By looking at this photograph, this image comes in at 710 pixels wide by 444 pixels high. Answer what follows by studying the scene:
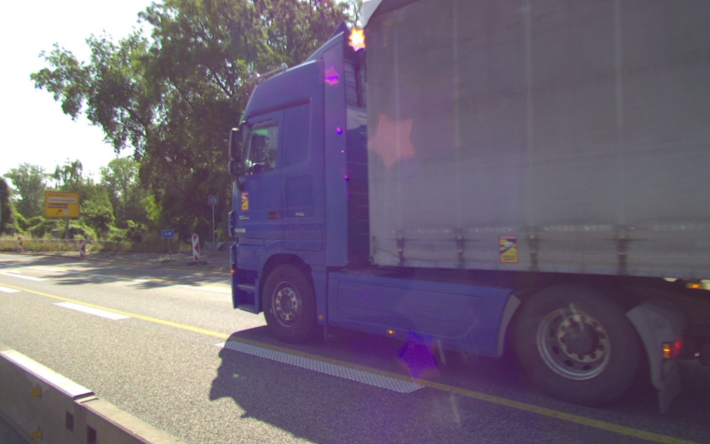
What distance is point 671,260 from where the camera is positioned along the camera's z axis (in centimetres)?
354

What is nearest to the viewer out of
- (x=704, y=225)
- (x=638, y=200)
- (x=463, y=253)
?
(x=704, y=225)

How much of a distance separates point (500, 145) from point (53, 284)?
14.9m

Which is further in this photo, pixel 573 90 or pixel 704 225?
pixel 573 90

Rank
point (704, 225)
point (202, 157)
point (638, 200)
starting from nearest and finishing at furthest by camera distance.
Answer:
point (704, 225) < point (638, 200) < point (202, 157)

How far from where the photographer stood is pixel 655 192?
3.60m

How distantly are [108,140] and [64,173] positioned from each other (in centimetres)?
1944

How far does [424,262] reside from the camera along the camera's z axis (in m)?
4.86

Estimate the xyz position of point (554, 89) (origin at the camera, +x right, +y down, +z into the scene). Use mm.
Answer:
(1673, -1077, 4059)

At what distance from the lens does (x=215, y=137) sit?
99.1 feet

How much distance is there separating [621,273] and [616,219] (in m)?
0.41

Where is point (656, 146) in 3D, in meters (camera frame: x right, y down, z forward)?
(2.24, -0.55, 3.61)

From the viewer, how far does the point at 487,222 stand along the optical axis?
544cm

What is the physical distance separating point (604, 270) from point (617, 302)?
25 cm

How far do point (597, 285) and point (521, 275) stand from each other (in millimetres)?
770

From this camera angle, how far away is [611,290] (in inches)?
162

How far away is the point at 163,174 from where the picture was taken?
36.0 meters

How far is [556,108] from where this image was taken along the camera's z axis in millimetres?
4075

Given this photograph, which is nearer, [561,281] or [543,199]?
[543,199]

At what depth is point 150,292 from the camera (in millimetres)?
12289

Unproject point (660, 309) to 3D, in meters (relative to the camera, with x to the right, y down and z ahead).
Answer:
(2.27, 0.63, 3.62)

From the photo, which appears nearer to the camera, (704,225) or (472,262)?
(704,225)

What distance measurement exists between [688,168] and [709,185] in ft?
0.58
